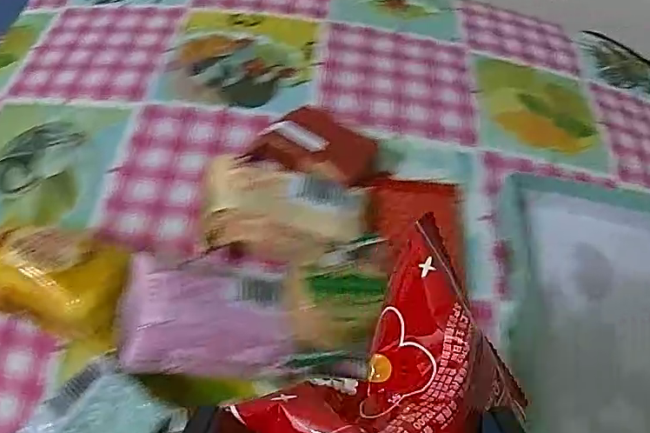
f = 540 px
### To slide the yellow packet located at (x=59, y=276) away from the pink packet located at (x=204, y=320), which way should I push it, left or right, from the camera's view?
left

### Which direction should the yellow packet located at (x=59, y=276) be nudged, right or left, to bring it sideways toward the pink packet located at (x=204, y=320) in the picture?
right

